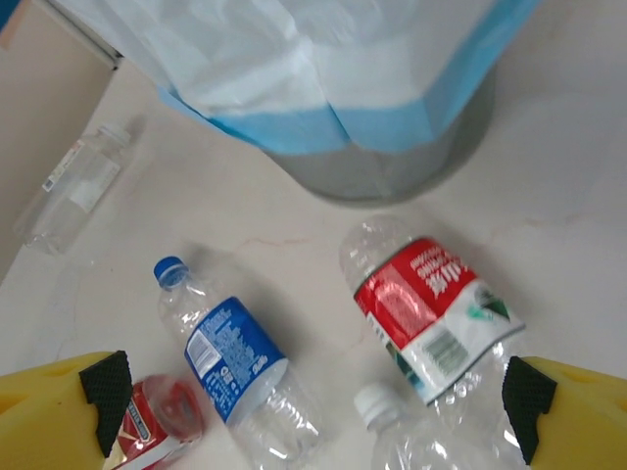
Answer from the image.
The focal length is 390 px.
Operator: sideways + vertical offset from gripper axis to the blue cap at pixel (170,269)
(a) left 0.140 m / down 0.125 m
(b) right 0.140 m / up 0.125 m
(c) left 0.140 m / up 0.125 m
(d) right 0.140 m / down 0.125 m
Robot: a
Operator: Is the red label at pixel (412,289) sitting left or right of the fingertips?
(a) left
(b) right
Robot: b
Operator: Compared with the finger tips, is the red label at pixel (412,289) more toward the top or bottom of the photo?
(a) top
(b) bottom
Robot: a
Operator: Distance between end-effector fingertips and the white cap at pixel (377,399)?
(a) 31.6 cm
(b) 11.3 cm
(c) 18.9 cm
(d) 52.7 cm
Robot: c
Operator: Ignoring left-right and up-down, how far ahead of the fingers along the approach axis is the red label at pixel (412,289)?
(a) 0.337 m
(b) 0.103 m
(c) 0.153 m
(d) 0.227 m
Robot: c
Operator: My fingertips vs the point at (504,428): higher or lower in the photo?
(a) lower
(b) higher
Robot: b
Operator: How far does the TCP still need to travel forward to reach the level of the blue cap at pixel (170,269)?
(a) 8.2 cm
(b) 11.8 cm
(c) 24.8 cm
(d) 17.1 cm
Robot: c
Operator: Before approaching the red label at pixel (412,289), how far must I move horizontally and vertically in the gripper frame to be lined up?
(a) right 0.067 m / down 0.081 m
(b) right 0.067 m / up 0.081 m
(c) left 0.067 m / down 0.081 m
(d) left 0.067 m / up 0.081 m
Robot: a
